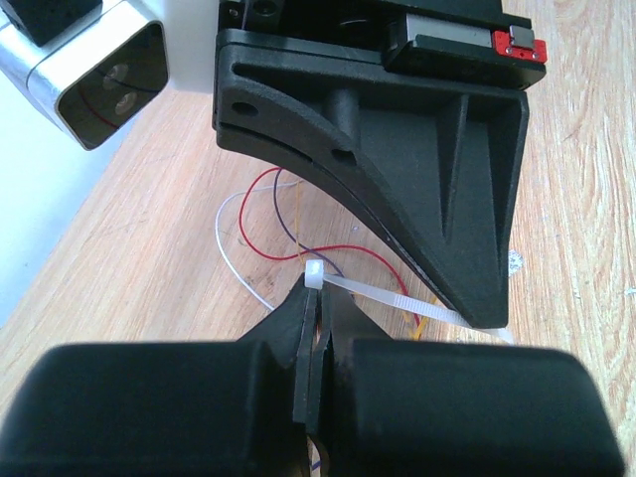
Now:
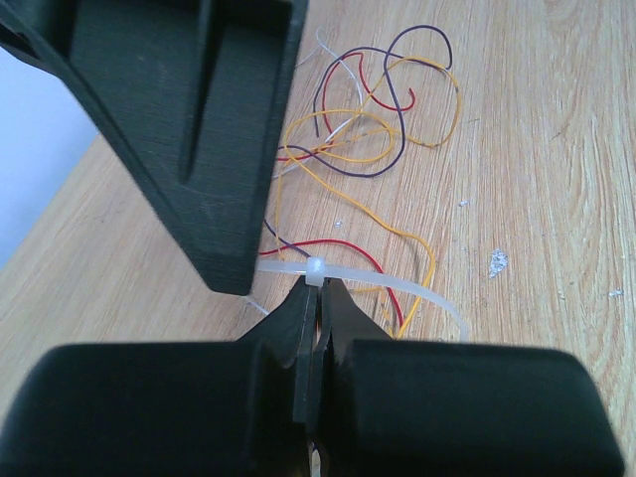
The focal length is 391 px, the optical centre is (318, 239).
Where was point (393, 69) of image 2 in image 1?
hidden
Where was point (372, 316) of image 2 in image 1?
[391, 318]
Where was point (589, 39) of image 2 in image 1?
[600, 39]
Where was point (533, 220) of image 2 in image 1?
[547, 221]
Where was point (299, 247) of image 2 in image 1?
[318, 252]
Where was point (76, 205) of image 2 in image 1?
[100, 215]
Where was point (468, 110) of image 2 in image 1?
hidden
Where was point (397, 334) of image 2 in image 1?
[416, 334]
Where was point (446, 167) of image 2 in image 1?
hidden
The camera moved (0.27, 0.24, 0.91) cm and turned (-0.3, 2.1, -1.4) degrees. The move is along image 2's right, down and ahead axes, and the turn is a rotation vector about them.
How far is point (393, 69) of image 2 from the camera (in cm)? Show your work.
In image 1: hidden, so can't triangulate
Depth by eye ≈ 34.9 cm
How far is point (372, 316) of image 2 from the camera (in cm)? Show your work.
In image 1: (391, 318)
Lens distortion: small
With the camera's turn undone = (391, 318) rotated by (0.3, -2.1, 1.4) degrees = (374, 317)
Disparity in x = 374 − 372 = 2 px, too small to triangulate
Depth by eye ≈ 22.4 cm
